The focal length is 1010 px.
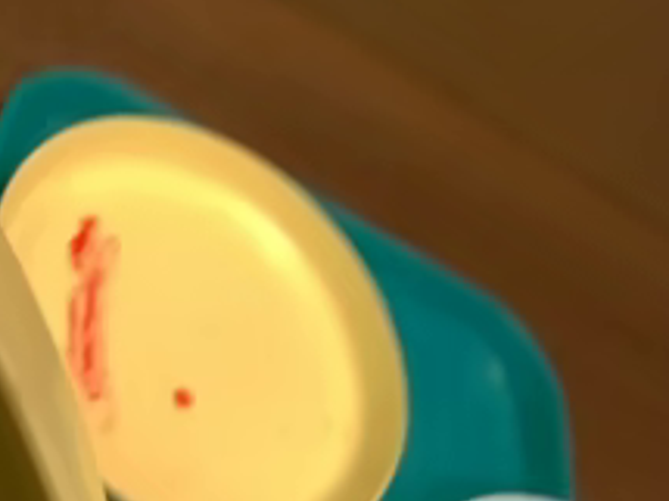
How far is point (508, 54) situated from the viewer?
24.89 inches

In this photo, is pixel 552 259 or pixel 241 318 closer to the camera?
pixel 241 318

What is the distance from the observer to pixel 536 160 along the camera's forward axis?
2.202 feet

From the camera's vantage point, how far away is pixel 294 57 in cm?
56.6

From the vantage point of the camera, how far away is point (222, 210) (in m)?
0.450

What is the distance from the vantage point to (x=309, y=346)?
17.36 inches

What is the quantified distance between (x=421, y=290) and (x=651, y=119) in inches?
9.48

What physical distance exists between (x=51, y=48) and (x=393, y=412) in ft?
0.722

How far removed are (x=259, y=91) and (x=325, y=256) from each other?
0.367 feet

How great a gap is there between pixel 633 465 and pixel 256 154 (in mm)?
252

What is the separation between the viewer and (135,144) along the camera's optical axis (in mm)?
430

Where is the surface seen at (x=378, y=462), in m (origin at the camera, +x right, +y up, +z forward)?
(0.015, -0.085, 0.418)

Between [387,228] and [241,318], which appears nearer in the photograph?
[241,318]

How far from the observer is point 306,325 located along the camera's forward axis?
44.7cm

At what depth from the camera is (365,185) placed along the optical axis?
0.543 m

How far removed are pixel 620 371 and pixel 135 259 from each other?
0.311m

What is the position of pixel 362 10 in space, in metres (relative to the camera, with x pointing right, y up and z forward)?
(0.013, 0.139, 0.607)

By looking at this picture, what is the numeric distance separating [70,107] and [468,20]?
0.897ft

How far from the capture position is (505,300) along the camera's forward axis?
1.862 feet

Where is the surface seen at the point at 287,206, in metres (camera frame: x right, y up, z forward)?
(-0.023, 0.020, 0.464)
